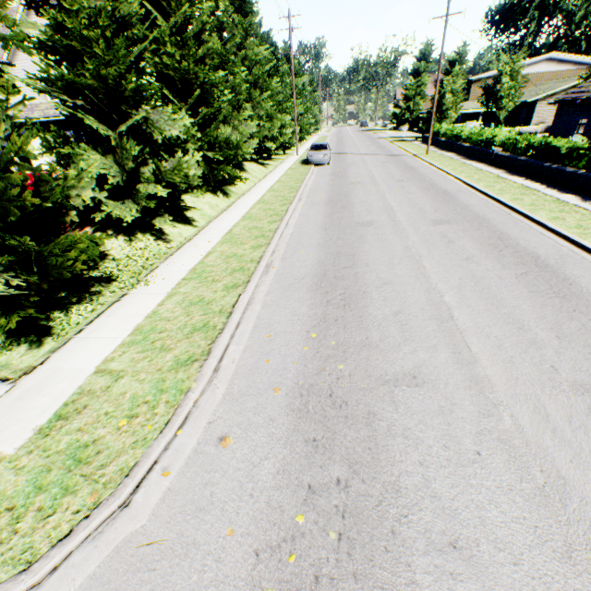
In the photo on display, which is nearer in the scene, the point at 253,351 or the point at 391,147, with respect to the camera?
the point at 253,351

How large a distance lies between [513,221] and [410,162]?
49.6ft

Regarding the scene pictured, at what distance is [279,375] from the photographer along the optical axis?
491cm

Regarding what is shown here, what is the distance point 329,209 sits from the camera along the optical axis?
13414 mm

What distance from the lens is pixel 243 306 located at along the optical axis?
21.9 feet

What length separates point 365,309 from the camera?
635cm

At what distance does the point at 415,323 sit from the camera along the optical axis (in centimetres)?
582

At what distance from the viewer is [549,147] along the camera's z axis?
54.3 ft

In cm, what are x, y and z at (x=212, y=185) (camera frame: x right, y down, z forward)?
(-425, -568, 1520)

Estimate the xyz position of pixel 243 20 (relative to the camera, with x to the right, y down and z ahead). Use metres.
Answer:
(-3.60, -18.94, 20.38)

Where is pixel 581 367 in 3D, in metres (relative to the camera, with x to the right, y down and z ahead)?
(4.44, 1.12, 4.59)

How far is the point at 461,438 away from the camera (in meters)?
3.75

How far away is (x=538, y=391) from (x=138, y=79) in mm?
11935

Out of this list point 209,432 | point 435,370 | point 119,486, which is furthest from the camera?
point 435,370

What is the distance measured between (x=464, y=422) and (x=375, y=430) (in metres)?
1.20

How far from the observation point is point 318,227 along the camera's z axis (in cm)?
1130

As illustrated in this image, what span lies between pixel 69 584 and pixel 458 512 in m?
3.86

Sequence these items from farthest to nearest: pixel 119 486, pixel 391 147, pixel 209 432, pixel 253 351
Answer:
pixel 391 147 → pixel 253 351 → pixel 209 432 → pixel 119 486

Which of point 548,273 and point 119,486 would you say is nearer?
point 119,486

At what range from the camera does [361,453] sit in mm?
3672

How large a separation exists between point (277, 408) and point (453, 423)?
2408mm

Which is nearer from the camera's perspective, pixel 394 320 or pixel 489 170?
pixel 394 320

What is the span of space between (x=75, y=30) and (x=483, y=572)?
11.9 meters
